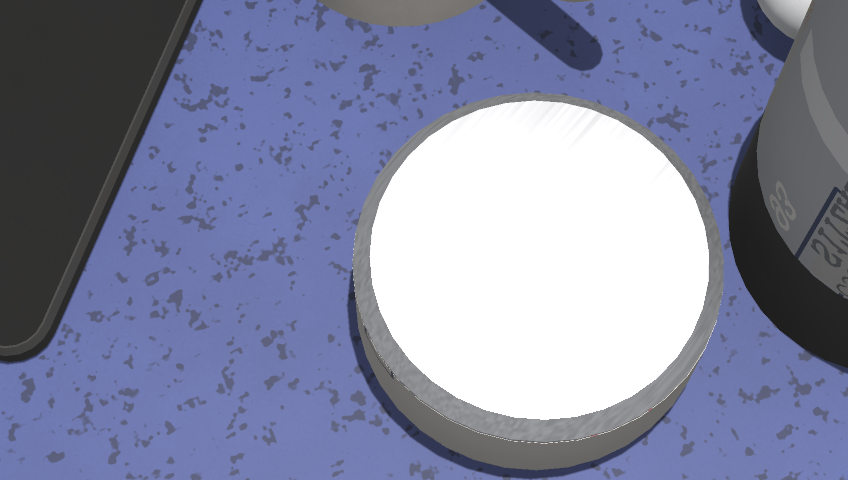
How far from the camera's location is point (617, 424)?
1.293ft

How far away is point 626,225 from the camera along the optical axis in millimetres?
407

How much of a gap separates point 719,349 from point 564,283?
54 mm

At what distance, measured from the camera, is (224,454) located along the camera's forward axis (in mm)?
423

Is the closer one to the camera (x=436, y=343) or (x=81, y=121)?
(x=436, y=343)

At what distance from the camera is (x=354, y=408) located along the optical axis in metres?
0.428

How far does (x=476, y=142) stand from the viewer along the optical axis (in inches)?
16.30

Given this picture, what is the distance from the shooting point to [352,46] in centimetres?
46.2

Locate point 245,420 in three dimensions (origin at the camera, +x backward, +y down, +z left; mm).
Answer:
(-426, 43, 43)

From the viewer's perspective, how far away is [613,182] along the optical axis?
1.347ft

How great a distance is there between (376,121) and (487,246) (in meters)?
0.064

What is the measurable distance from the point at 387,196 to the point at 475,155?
0.023 metres

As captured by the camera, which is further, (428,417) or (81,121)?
(81,121)

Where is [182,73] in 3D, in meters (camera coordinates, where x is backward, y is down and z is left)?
(-0.459, -0.043, 0.062)

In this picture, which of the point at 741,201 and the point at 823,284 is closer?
the point at 823,284

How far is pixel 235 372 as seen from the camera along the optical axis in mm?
431

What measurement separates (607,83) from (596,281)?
0.247 feet

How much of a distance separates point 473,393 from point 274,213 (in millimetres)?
82

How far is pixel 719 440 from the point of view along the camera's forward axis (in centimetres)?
42.5

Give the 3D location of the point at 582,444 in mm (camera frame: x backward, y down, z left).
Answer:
(-399, 46, -36)

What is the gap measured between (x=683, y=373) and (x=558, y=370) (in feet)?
0.093
